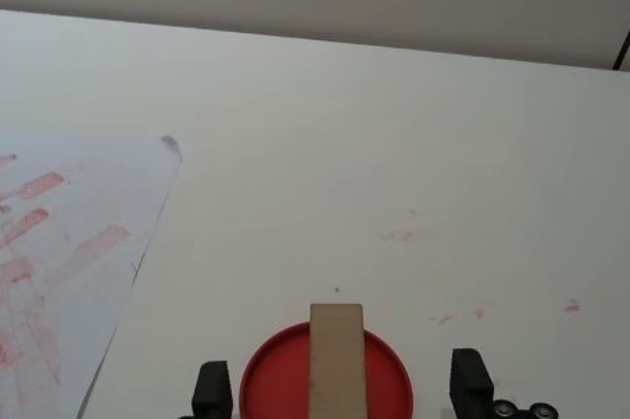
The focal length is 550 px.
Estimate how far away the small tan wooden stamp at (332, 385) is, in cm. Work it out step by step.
Real size ≈ 1.9 cm
Endpoints: (308, 385), (365, 385)
Size in the image = 365 - 308 = 57 px
Distance = focal length · real size / size in the image = 550 · 1.9 / 57 = 18.3 cm
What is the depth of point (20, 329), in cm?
22.7
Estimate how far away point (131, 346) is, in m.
0.224
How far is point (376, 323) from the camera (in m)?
0.237
